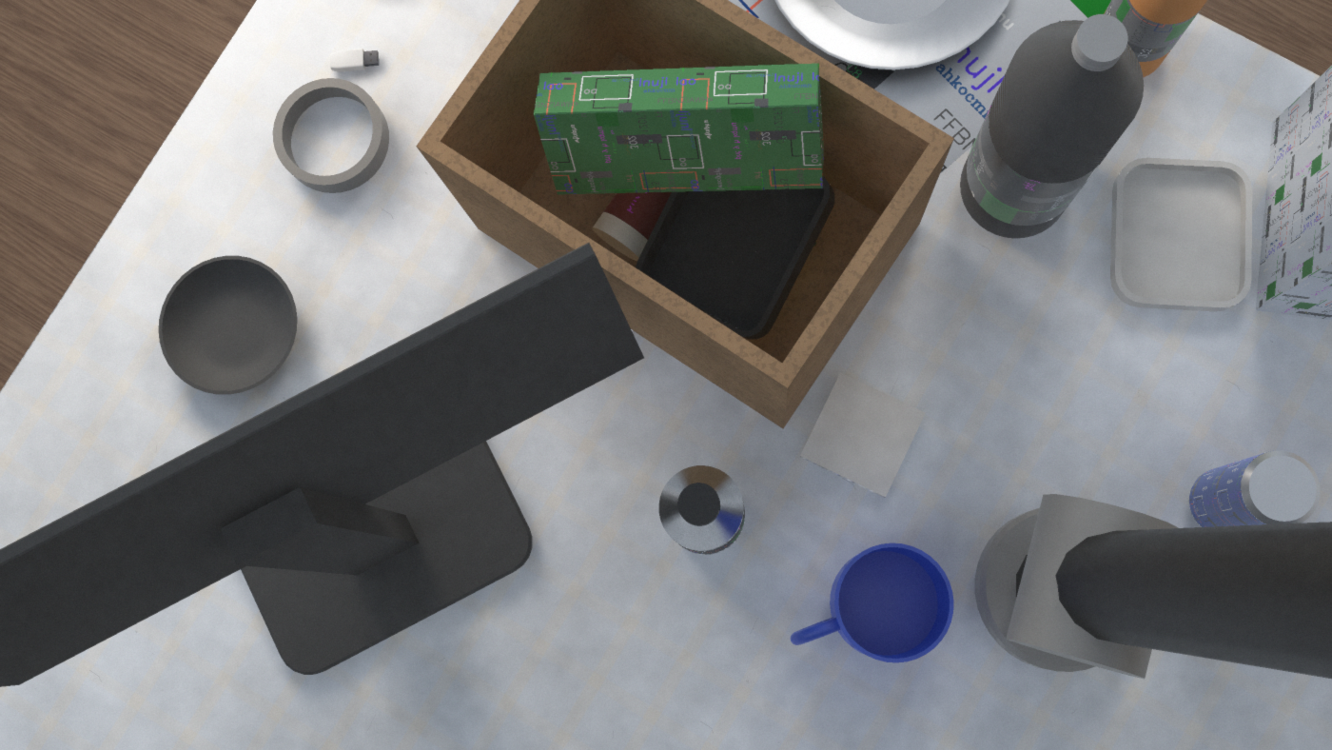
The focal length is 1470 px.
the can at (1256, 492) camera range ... 1005 mm
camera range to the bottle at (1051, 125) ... 941 mm
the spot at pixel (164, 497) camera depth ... 778 mm
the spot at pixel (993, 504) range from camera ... 1148 mm
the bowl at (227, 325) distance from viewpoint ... 1208 mm
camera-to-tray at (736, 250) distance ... 1142 mm
